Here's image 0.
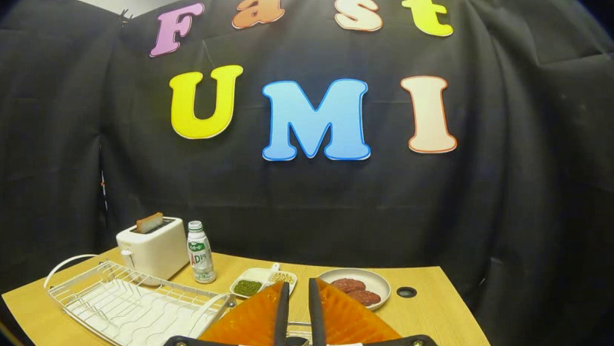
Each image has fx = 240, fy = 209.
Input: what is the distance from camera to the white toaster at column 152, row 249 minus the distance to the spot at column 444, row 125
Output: -21.3 cm
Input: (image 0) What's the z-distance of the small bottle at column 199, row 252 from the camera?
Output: 53.7 cm
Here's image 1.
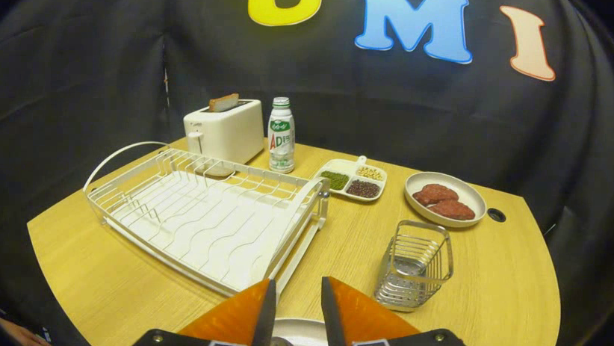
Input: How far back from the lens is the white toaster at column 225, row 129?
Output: 49.0 cm
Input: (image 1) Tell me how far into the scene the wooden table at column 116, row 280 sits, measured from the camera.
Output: 24.6 cm
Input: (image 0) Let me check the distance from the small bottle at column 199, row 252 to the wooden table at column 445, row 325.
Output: 61.2 cm
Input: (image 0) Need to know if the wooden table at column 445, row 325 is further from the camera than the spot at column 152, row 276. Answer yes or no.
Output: no
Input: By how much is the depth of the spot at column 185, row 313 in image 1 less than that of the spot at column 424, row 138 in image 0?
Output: 48.8 cm
